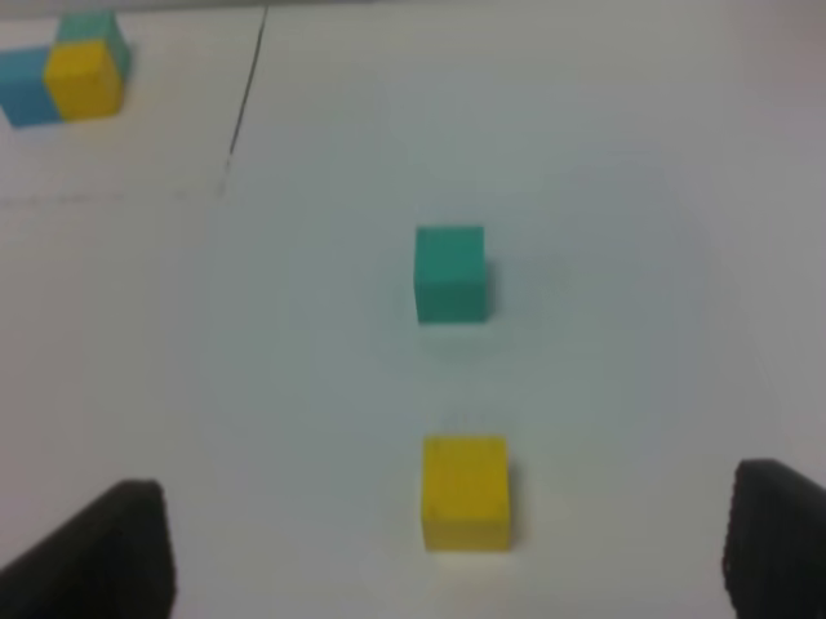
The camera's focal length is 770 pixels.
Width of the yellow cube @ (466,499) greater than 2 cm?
Yes

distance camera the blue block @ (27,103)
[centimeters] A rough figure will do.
~57 cm

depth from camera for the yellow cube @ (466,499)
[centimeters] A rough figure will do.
~34 cm

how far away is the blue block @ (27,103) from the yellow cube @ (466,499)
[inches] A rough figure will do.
~18 in

